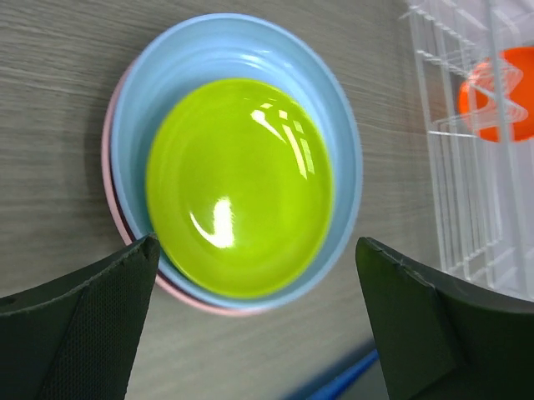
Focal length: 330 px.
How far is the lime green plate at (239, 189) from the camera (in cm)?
22.3
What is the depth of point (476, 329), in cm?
6.8
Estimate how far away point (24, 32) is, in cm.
17.4
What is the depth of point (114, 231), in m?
0.196
